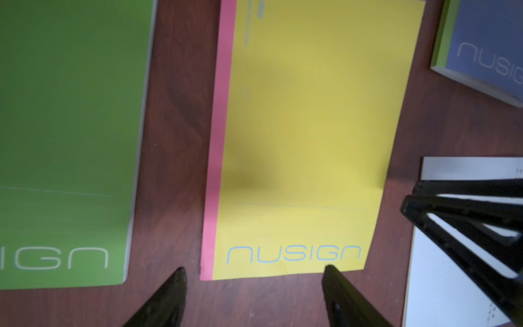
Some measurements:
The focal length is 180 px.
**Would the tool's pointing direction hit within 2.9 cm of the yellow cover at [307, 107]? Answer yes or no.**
No

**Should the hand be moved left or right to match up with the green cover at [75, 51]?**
Left

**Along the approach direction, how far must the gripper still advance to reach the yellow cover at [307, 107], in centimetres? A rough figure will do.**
9 cm

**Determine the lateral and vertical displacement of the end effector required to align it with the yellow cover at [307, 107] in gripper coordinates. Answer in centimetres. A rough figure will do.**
Right by 4 cm, up by 6 cm

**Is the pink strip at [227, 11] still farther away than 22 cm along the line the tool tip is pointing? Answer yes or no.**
No

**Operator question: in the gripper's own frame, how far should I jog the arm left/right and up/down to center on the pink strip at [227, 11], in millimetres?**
Left by 20 mm, up by 119 mm

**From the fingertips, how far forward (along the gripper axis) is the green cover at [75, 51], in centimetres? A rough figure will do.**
6 cm

